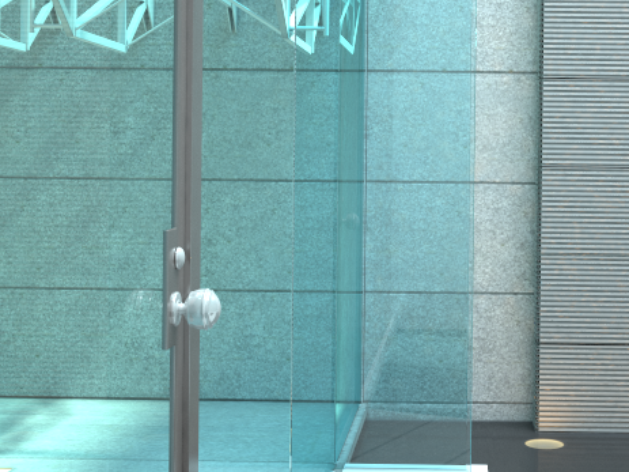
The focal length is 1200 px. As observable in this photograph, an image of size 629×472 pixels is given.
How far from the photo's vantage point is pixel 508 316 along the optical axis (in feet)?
14.4

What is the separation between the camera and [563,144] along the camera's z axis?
415 centimetres

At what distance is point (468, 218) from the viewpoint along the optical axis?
8.20ft

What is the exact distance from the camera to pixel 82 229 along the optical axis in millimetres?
1144

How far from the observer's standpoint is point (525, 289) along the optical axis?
14.3 ft

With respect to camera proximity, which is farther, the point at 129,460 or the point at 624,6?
the point at 624,6

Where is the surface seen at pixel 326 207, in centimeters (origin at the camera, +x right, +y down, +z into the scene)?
(3, -6, 253)

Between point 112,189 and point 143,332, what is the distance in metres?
0.21

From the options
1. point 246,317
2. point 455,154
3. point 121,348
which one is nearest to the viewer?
point 121,348

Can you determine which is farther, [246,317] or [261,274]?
[261,274]

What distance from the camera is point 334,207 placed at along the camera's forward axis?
253cm

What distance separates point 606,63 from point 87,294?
10.7 ft

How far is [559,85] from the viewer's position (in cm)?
414

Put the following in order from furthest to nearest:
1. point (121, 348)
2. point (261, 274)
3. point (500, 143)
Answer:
point (500, 143) → point (261, 274) → point (121, 348)

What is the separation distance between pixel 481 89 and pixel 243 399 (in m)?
2.58

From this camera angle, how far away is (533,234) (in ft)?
14.3

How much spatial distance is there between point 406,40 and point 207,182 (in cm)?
94

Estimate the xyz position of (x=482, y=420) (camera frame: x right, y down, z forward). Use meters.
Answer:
(0.62, 0.67, 4.41)

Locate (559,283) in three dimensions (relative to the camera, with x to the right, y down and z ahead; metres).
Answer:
(0.86, 0.17, 4.17)

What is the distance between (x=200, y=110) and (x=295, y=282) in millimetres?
1004

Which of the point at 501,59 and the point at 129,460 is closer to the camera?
the point at 129,460

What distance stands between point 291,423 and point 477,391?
196 centimetres

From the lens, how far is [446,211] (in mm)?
2502
